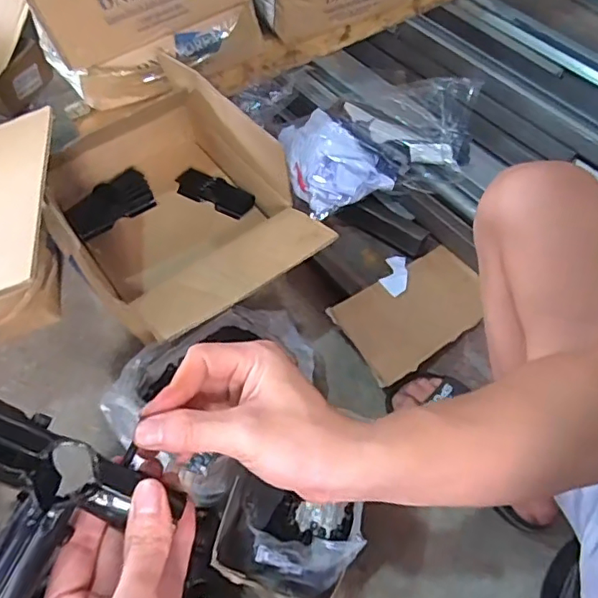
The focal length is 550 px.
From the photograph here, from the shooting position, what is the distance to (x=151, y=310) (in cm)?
70.5

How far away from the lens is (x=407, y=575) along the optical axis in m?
0.738

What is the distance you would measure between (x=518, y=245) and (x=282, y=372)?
267mm

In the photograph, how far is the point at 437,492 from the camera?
38.2 cm

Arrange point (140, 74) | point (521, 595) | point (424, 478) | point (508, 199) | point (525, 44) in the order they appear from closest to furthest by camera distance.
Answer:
point (424, 478)
point (508, 199)
point (521, 595)
point (140, 74)
point (525, 44)

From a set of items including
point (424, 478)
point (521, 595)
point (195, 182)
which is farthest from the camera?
point (195, 182)

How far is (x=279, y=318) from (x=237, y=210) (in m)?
0.229

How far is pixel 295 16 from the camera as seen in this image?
36.01 inches

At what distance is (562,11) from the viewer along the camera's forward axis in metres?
1.293

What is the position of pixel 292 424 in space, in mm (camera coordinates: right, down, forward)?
(-3, 70, 337)

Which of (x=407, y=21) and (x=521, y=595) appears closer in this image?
(x=521, y=595)

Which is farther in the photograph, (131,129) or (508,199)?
(131,129)

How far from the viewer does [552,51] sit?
1.072m

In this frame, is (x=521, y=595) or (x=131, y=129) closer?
(x=521, y=595)

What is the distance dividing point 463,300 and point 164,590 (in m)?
0.660

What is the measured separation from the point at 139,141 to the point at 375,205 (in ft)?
1.400

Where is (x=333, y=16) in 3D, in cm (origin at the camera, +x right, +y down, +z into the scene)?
(6.5, -53.6, 95.2)

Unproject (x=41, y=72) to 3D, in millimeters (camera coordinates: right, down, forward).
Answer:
(-525, -469, 1087)

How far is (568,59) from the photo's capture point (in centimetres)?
105.9

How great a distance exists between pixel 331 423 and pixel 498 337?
0.929ft

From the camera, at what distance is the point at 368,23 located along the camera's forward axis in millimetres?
1040

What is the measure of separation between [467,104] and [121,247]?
689 mm

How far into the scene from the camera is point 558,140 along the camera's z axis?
98.2cm
